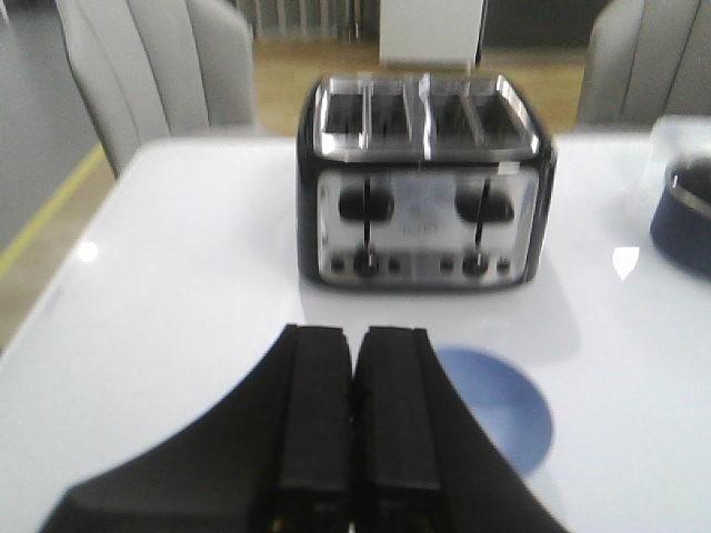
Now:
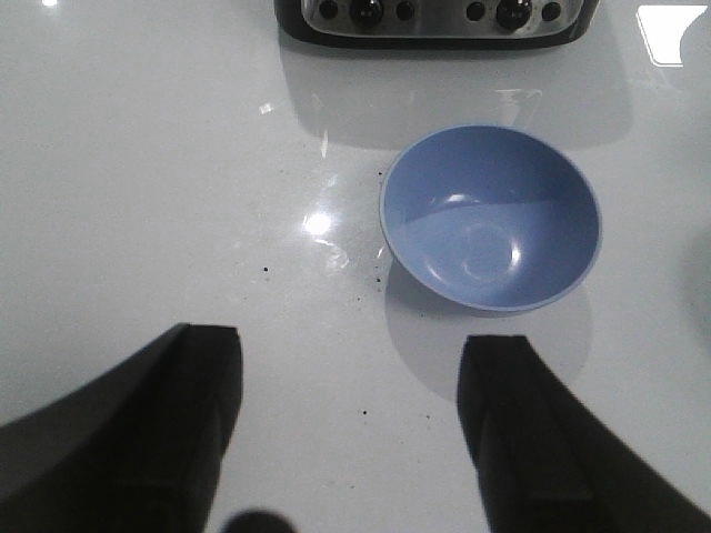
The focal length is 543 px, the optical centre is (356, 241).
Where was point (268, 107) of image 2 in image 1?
hidden
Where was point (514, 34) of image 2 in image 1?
[478, 283]
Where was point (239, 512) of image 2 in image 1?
out of view
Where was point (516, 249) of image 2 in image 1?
hidden
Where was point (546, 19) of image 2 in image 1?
[499, 274]
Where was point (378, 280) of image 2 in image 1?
hidden
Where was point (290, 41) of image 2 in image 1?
[308, 289]
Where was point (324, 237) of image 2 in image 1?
hidden
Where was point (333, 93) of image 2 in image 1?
[341, 326]
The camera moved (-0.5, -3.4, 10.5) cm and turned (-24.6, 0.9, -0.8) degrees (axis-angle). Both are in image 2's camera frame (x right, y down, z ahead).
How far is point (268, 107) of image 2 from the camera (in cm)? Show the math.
Match in image 1: hidden, so can't triangulate
Estimated depth ≈ 44.7 cm
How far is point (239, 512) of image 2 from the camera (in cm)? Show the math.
Match in image 1: out of view, so can't triangulate
Estimated depth ≈ 30.4 cm
